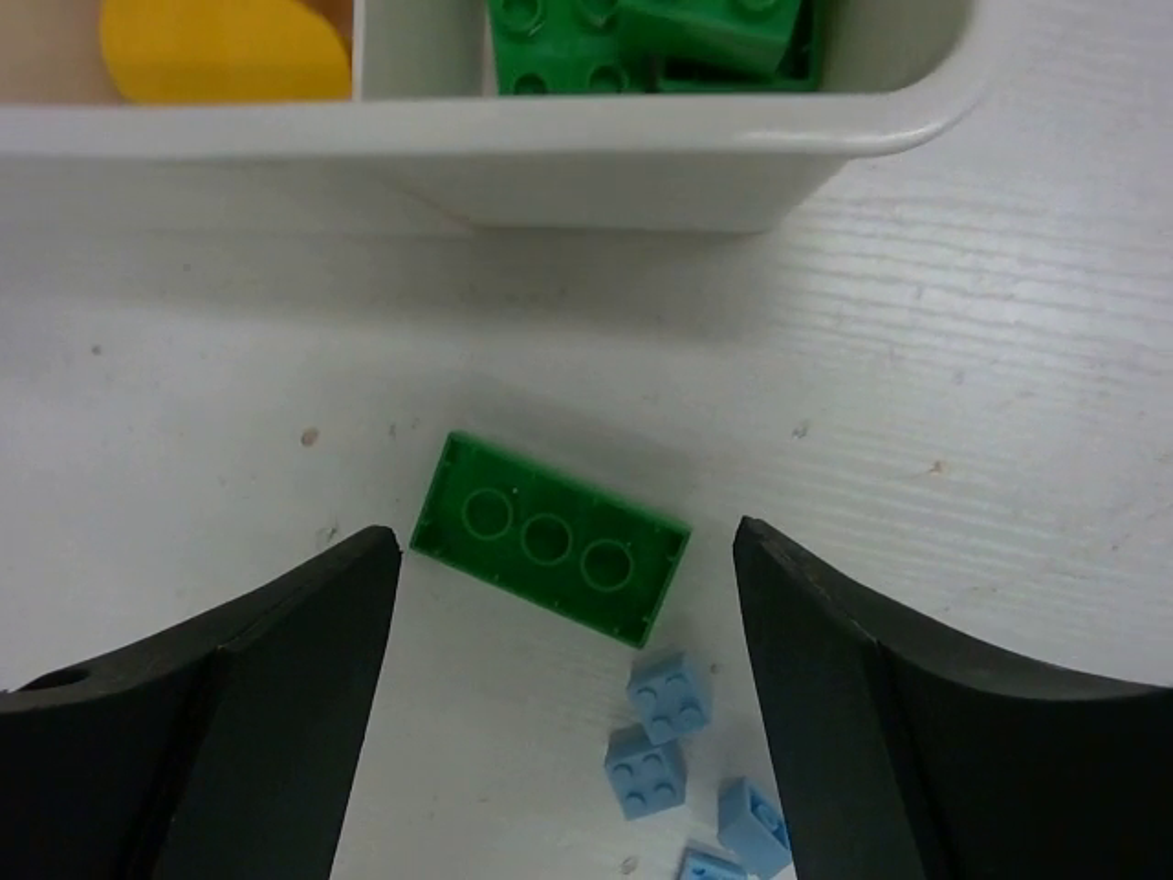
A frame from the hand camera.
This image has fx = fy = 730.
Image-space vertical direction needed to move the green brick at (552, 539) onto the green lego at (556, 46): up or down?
Up
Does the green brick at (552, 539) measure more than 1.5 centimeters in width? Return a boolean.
True
